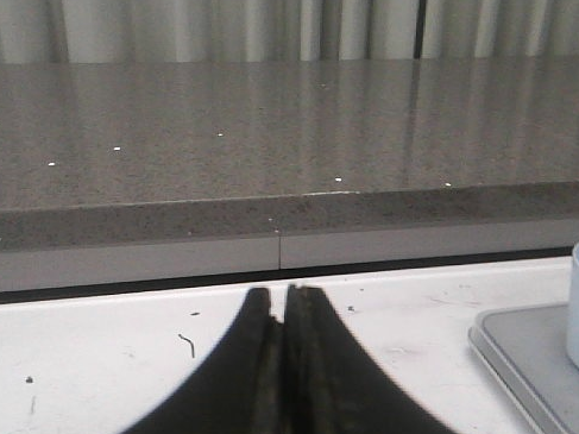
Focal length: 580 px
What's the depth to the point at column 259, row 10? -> 43.4 inches
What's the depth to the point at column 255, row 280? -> 23.7 inches
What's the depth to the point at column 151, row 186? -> 22.8 inches
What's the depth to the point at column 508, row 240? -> 25.4 inches
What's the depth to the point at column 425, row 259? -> 25.3 inches
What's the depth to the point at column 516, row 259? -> 25.6 inches
